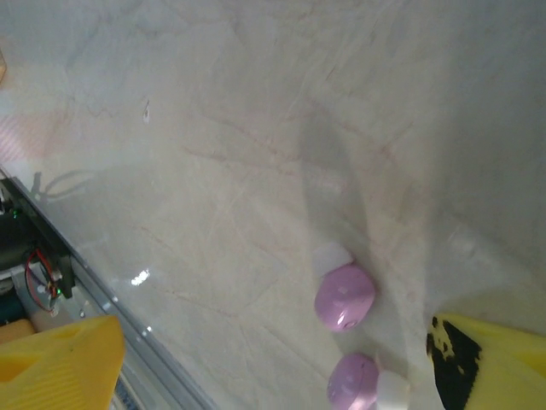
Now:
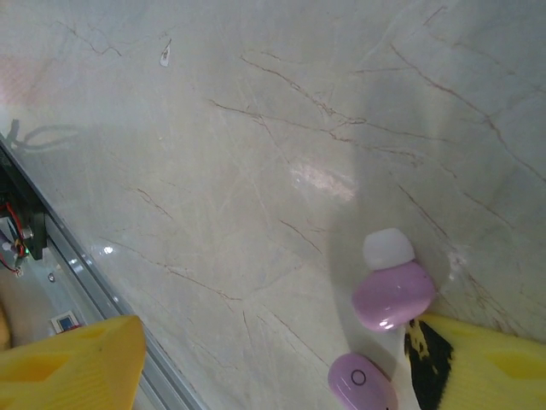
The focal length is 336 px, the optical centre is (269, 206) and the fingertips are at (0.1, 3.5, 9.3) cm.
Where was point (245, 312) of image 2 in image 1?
[241, 326]
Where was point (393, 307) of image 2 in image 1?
[343, 307]
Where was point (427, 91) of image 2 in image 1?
[338, 131]
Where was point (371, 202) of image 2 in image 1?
[316, 223]
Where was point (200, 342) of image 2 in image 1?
[211, 358]
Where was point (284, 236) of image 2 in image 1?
[259, 257]
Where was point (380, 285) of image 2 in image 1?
[330, 289]
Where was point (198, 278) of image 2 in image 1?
[200, 301]
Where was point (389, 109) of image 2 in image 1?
[315, 147]
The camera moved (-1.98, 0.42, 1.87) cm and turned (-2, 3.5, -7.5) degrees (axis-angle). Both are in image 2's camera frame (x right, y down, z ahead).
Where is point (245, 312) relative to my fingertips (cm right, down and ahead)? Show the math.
Match in image 1: (241, 326)
Lens distortion: small
Without the rotation = (241, 326) rotated by (2, -3.5, 7.5) degrees = (206, 308)
Disparity in x = 206 - 245 = -39 px
Pixels from centre = 206 - 269 = -63 px
Depth = (focal length * move right - pixels from centre * move ahead) / disparity = (336 * (-1.98) - (-63) * 1.87) / (-39) = (-665.28 - (-117.81)) / (-39) = -547.47 / (-39) = 14.0 cm
Right of the camera = (x - centre x) * depth / focal length = (245 - 269) * 14.0 / 336 = -1.0 cm
Down from the camera = (y - centre y) * depth / focal length = (312 - 206) * 14.0 / 336 = 4.4 cm
Offset = (right, down, depth) - fingertips = (-1.0, 4.4, 14.0) - (0.1, 3.5, 9.3) = (-1.1, 0.9, 4.7) cm
Between the fingers? no
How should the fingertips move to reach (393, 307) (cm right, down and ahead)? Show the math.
Match in image 1: (343, 307)
Lens distortion: small
Without the rotation = (343, 307) rotated by (2, -3.5, 7.5) degrees = (308, 301)
Disparity in x = 308 - 393 = -85 px
Pixels from centre = 308 - 269 = 39 px
Depth = (focal length * move right - pixels from centre * move ahead) / disparity = (336 * (-1.98) - 39 * 1.87) / (-85) = (-665.28 - 72.93) / (-85) = -738.21 / (-85) = 8.7 cm
Right of the camera = (x - centre x) * depth / focal length = (393 - 269) * 8.7 / 336 = 3.2 cm
Down from the camera = (y - centre y) * depth / focal length = (307 - 206) * 8.7 / 336 = 2.6 cm
Offset = (right, down, depth) - fingertips = (3.2, 2.6, 8.7) - (0.1, 3.5, 9.3) = (3.1, -0.9, -0.6) cm
Between the fingers? maybe
